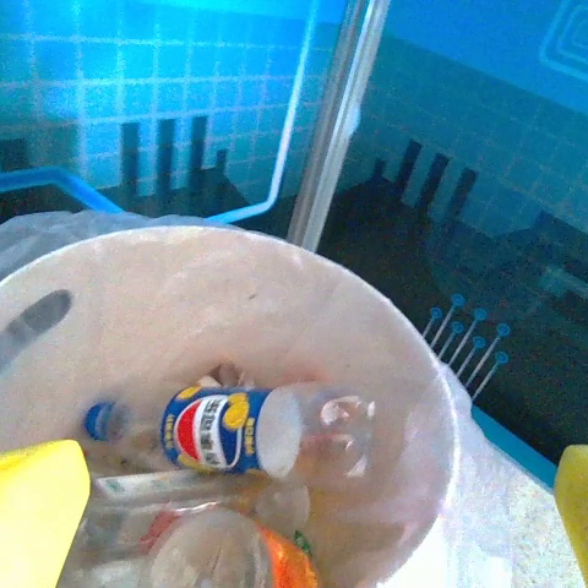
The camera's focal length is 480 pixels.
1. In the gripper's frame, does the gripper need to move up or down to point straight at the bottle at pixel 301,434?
down
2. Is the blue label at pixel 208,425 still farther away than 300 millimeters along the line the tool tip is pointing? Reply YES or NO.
NO
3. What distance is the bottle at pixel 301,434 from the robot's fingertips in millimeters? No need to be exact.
193
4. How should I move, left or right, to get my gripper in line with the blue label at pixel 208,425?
left
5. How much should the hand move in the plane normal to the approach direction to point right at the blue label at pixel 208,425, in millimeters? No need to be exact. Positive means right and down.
[-71, 139]
